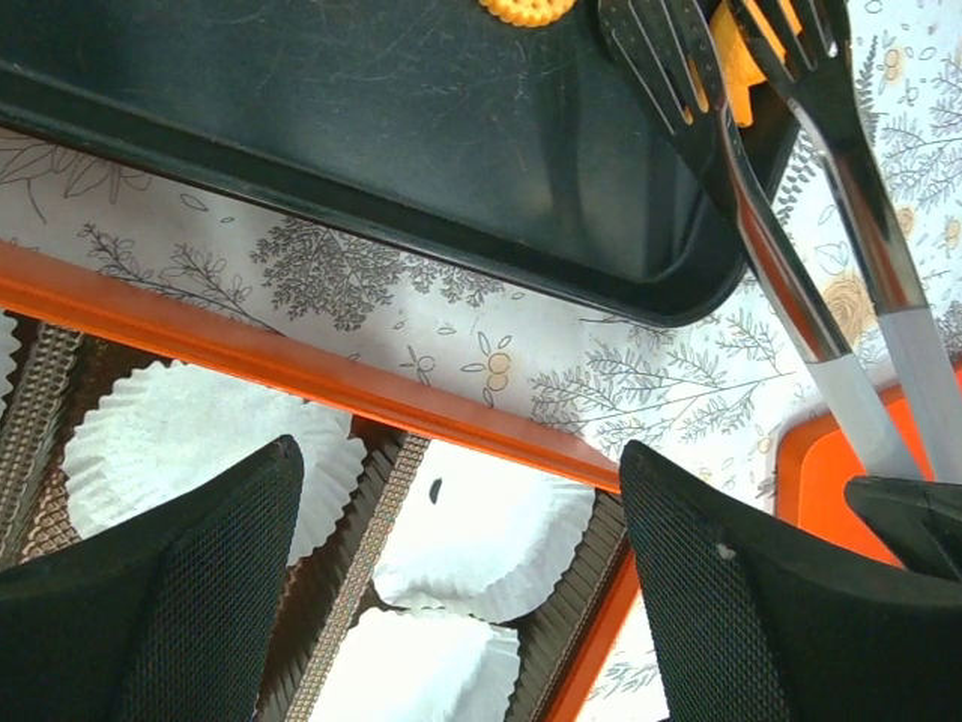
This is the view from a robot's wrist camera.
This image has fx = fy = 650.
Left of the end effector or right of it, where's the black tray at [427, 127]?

Hmm, left.

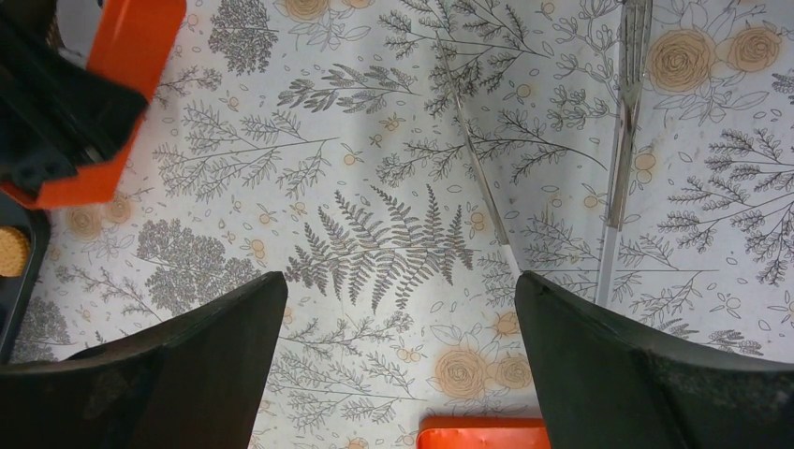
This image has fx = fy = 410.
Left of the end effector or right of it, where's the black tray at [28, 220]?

Hmm, left.

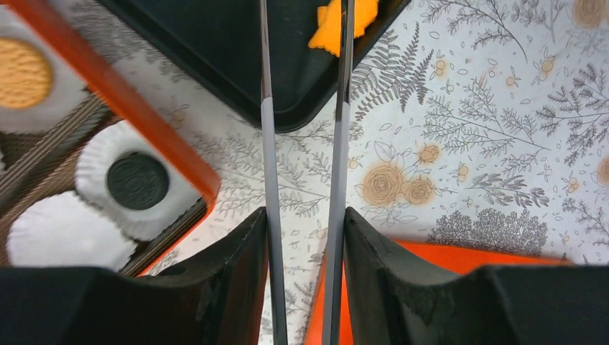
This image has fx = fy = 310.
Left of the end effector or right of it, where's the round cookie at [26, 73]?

Hmm, left.

